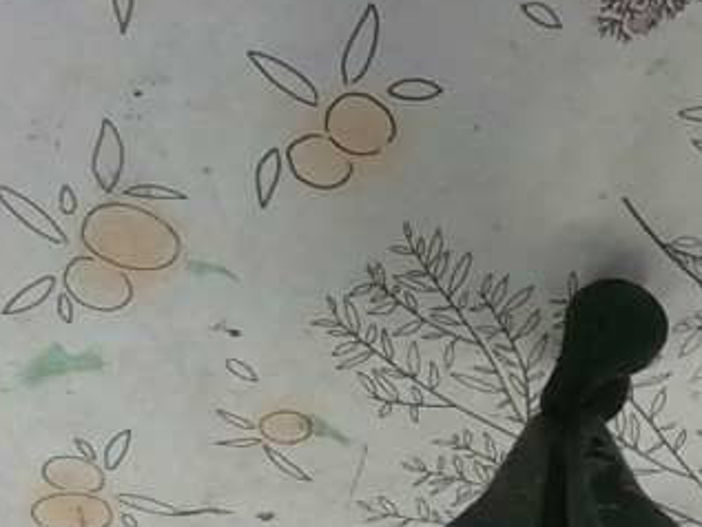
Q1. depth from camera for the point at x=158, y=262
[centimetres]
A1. 14.8 centimetres, roughly.

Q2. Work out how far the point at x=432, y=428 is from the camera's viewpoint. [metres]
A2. Maybe 0.168 metres.

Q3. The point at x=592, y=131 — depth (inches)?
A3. Estimated at 5.3 inches.

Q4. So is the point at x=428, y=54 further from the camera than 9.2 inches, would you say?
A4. Nope

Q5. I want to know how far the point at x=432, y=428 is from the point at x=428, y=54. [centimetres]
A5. About 6.9 centimetres, straight-line.

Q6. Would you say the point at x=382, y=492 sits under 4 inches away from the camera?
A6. Nope

